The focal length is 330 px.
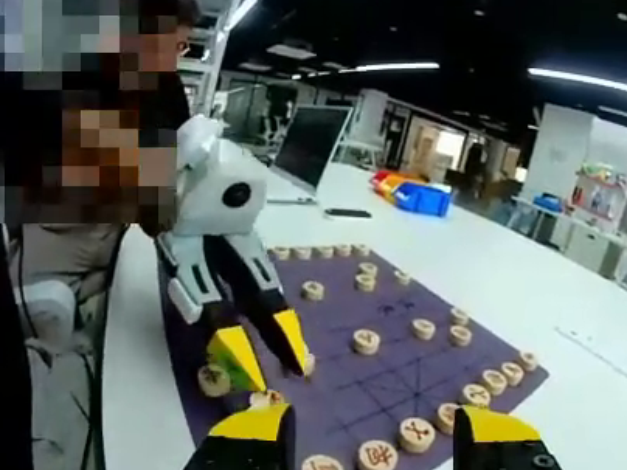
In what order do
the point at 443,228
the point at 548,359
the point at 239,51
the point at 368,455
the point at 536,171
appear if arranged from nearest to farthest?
the point at 368,455, the point at 548,359, the point at 443,228, the point at 536,171, the point at 239,51

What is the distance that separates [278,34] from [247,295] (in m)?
5.562

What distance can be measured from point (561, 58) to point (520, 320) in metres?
3.889

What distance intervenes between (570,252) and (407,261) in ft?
9.480

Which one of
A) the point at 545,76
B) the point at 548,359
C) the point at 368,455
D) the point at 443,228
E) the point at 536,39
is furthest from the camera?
the point at 545,76

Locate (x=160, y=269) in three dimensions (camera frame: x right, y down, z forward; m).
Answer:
(-0.206, 0.041, 0.402)

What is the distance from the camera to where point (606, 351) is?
1.093ft

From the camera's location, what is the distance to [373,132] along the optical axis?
5.468 m

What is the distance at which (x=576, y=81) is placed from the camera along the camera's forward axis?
9.892 ft

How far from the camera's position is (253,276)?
10.03 inches

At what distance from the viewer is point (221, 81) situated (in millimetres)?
5683

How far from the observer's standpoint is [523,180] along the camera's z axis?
15.000ft

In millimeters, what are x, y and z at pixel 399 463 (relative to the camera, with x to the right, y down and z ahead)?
(54, 161, 185)

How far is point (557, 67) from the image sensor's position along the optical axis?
277.2 centimetres

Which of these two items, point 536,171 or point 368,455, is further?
point 536,171

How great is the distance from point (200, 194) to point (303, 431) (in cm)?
18.4

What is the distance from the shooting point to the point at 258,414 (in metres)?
0.094

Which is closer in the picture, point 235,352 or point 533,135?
point 235,352

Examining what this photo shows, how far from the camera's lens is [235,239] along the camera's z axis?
26.9 cm

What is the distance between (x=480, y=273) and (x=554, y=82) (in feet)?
15.448

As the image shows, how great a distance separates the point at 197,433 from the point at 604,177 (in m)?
4.206

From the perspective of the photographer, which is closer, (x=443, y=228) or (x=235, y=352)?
(x=235, y=352)

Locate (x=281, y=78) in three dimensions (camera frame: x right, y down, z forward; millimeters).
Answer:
(-695, -2939, 5671)
